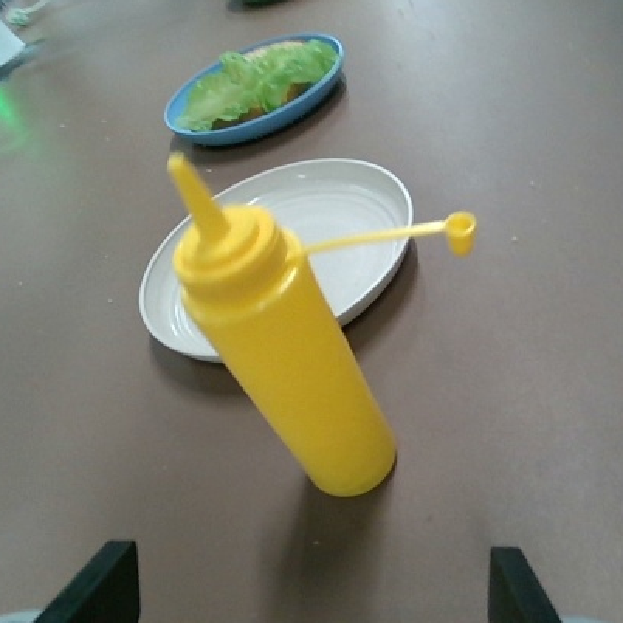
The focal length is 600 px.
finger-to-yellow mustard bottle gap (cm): 8.4
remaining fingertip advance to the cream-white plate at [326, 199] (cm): 30.7
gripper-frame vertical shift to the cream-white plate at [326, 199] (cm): up: 13.2
